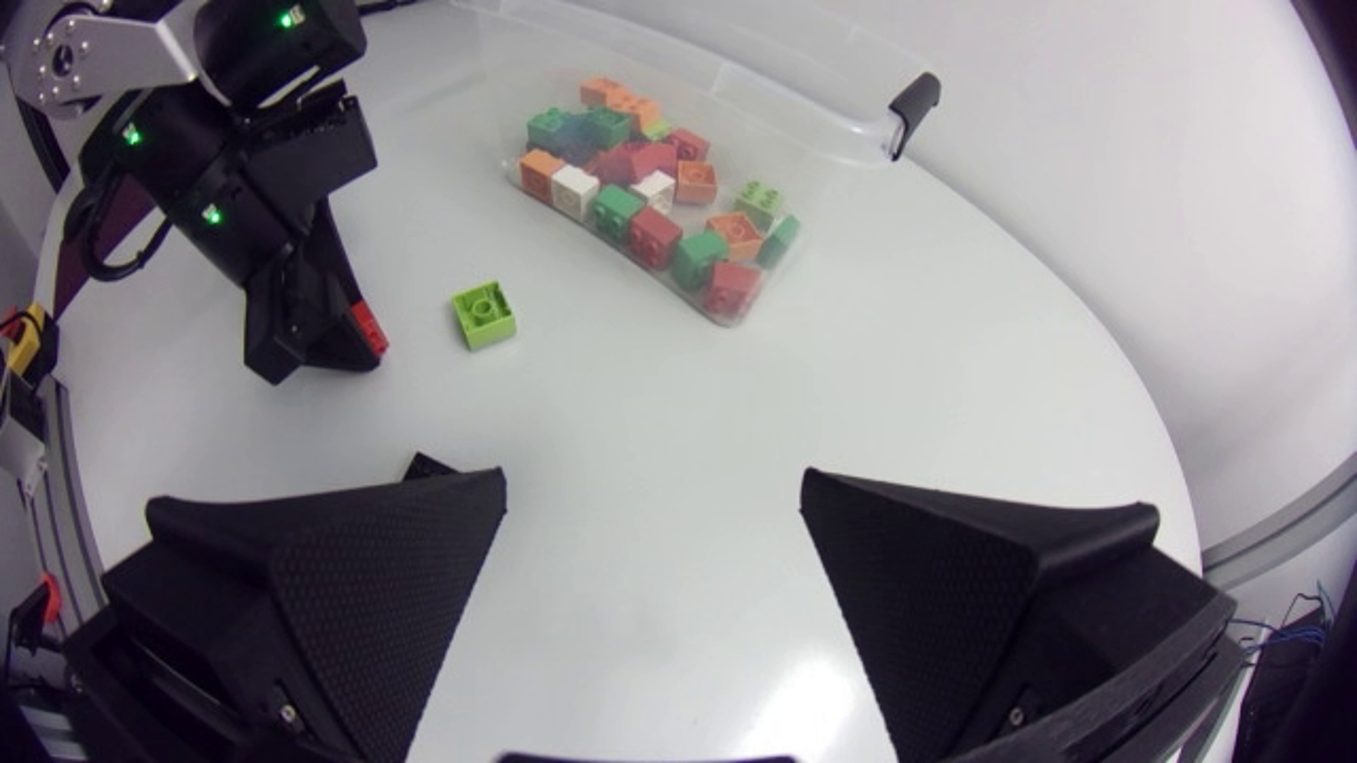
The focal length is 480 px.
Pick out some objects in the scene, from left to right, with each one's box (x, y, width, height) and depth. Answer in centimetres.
lime green toy brick: [452, 282, 65, 68]; 27.5 cm
clear plastic container: [454, 0, 483, 326]; 21.6 cm
orange toy brick: [519, 148, 47, 55]; 33.2 cm
white toy brick: [551, 165, 49, 58]; 32.4 cm
orange toy brick: [581, 76, 44, 30]; 23.6 cm
lime green toy brick: [585, 108, 49, 42]; 25.4 cm
lime green toy brick: [592, 184, 55, 60]; 31.0 cm
orange toy brick: [606, 89, 53, 45]; 22.6 cm
white toy brick: [630, 170, 46, 44]; 26.5 cm
lime green toy brick: [670, 231, 57, 61]; 28.9 cm
orange toy brick: [674, 161, 45, 45]; 24.1 cm
orange toy brick: [706, 212, 57, 49]; 25.1 cm
lime green toy brick: [736, 180, 46, 53]; 22.4 cm
lime green toy brick: [757, 214, 44, 55]; 23.4 cm

